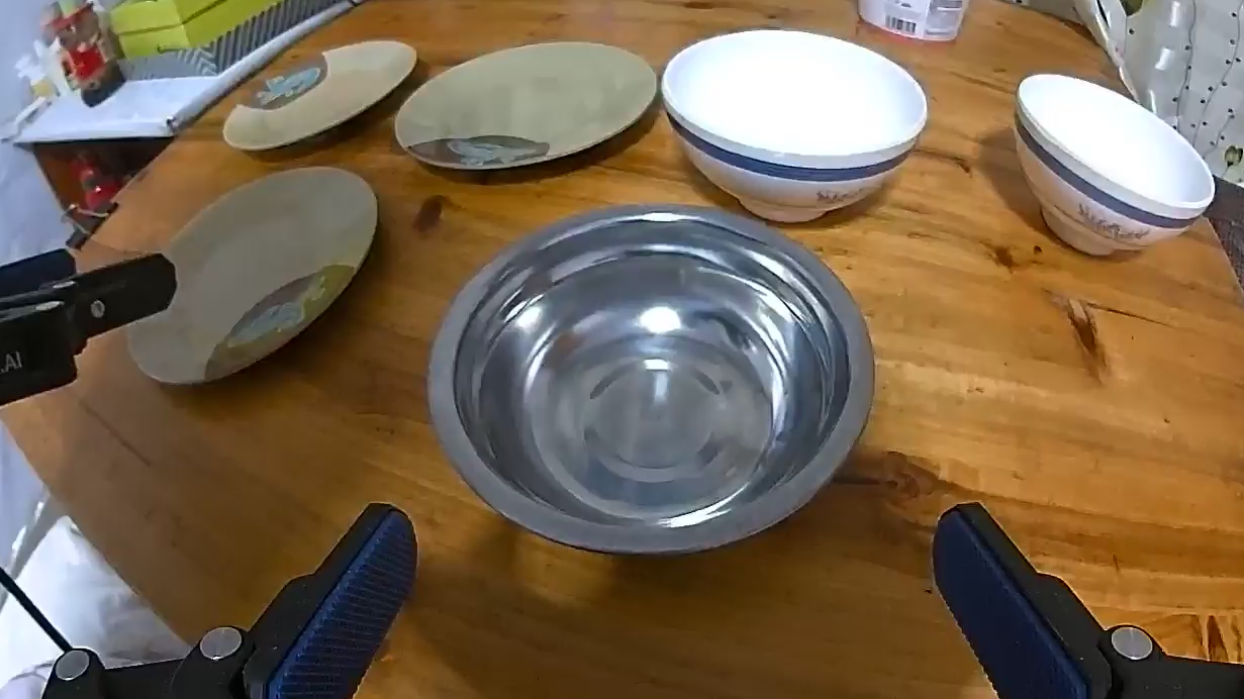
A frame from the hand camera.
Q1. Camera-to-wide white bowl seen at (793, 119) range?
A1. About 27.5cm.

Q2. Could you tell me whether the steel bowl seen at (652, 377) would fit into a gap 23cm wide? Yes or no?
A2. yes

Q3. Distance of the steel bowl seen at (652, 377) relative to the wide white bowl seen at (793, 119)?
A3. Somewhere around 14.4cm.

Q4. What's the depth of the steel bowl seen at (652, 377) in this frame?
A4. 21.5cm, roughly.

